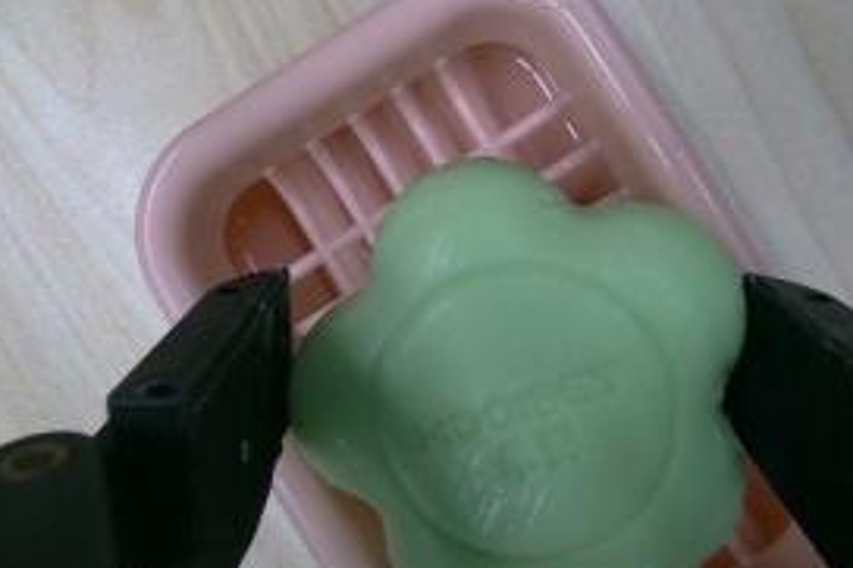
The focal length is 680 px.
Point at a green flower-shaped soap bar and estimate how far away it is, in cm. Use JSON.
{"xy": [506, 381], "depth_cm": 7.3}
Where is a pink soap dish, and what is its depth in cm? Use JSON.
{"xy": [484, 67], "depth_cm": 12.0}
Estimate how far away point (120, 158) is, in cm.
14.3
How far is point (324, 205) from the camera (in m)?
0.125
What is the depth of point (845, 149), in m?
0.135
